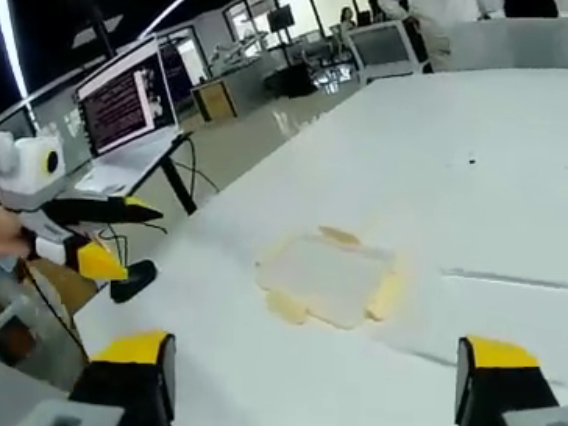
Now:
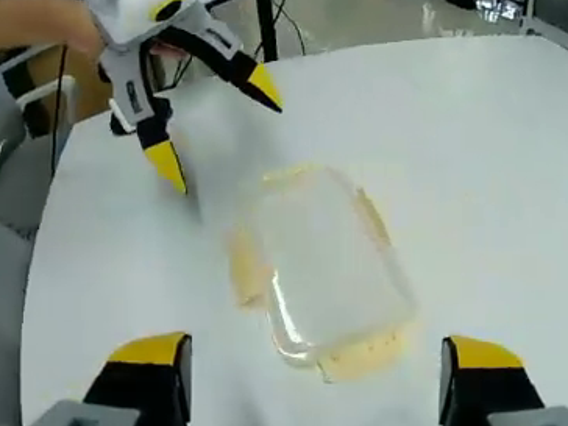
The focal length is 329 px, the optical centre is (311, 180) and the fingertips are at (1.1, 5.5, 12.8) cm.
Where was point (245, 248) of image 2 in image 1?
[284, 301]
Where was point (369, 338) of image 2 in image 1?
[382, 287]
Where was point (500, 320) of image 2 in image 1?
[467, 246]
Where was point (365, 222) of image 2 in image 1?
[336, 245]
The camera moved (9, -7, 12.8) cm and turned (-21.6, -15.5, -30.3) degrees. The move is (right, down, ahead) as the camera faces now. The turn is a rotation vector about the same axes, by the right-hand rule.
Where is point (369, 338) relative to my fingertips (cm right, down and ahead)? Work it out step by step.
Same point in image 1: (382, 287)
Lens distortion: large, but it mostly cancels out here
Without the rotation = (382, 287) rotated by (21.6, 15.5, 30.3) degrees = (437, 212)
Shift in y = 212 - 338 = -126 px
Pixels from centre = 212 - 180 = 32 px
Depth = (focal length * move down - pixels from centre * move ahead) / shift = (329 * (-7) - 32 * 12.8) / (-126) = (-2303 - 409.6) / (-126) = -2712.6 / (-126) = 21.5 cm
Right of the camera ≈ 4.2 cm
Down from the camera ≈ 11.4 cm
From the fingertips = (right, down, depth) - fingertips = (4.2, 11.4, 21.5) - (1.1, 5.5, 12.8) = (3.1, 5.9, 8.7) cm
If I closed now, would that point be between the fingertips? no
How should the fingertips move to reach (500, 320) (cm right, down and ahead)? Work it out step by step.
Same point in image 1: (467, 246)
Lens distortion: too large to triangulate
Depth ≈ 20.4 cm
Right of the camera ≈ 14.3 cm
Down from the camera ≈ 10.7 cm
From the fingertips = (right, down, depth) - fingertips = (14.3, 10.7, 20.4) - (1.1, 5.5, 12.8) = (13.2, 5.2, 7.6) cm
If I closed now, would that point be between the fingertips? no
